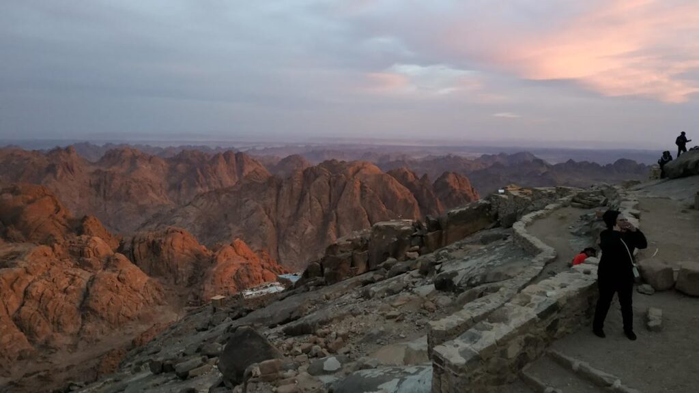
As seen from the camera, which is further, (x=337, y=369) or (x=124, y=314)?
(x=124, y=314)

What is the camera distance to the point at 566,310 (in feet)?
19.3

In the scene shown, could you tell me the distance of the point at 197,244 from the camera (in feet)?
162

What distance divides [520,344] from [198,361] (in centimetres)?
973

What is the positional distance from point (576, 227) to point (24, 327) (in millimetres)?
39152

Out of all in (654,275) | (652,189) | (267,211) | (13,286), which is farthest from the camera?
(267,211)

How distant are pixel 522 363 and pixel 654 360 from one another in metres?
1.64

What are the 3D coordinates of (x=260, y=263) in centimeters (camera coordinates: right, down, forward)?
(-1009, 761, 4650)

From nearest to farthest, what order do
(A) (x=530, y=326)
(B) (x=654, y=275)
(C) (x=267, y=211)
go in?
(A) (x=530, y=326) → (B) (x=654, y=275) → (C) (x=267, y=211)

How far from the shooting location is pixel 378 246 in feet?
73.9

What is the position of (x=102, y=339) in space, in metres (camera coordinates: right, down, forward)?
(-20.24, 11.70, 33.59)

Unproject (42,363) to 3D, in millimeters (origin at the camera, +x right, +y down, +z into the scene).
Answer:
(-22358, 12161, 29922)

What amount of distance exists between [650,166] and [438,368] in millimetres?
25560

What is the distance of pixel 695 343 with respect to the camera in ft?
18.0

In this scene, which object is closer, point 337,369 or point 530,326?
point 530,326

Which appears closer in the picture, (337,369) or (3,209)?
(337,369)

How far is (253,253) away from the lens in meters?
49.0

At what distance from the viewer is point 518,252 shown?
11.9 meters

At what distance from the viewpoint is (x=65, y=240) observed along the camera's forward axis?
40875 mm

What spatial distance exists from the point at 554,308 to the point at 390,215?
67.1 m

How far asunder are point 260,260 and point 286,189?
2970 centimetres

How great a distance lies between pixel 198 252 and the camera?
156 ft

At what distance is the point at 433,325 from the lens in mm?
6090
